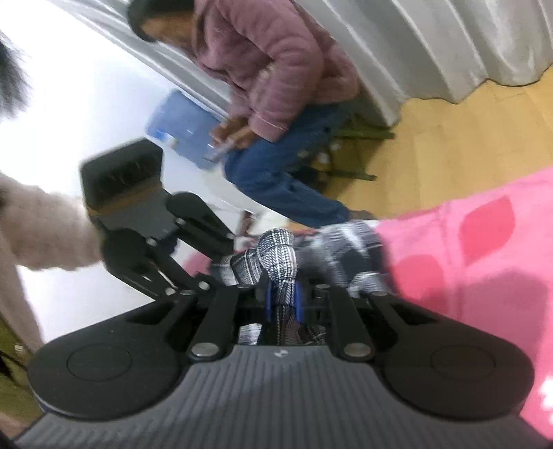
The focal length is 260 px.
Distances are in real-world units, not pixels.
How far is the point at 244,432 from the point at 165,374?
0.023 metres

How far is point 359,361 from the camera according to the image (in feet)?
0.189

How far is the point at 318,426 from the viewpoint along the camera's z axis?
37mm

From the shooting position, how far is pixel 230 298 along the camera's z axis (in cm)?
9.2

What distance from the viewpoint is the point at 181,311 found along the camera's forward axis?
0.077m

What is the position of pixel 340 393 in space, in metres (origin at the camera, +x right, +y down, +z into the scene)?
(0.012, 0.032, 0.045)

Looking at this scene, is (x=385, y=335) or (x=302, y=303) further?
(x=302, y=303)

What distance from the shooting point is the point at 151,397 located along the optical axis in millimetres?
40

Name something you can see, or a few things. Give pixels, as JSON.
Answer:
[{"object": "garment", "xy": [276, 255]}, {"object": "curtain", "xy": [449, 41]}]

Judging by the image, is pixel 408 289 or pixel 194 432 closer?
pixel 194 432

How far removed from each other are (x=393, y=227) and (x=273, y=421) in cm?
24.0

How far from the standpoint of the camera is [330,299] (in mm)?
93

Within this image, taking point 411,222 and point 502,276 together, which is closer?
point 502,276

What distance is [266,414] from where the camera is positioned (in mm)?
40

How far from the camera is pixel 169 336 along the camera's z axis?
2.51 inches

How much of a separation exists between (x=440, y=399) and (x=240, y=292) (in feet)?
0.263

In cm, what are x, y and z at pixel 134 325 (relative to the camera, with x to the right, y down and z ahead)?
(-4.3, 2.5, 6.4)

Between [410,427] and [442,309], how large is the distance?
0.169 m
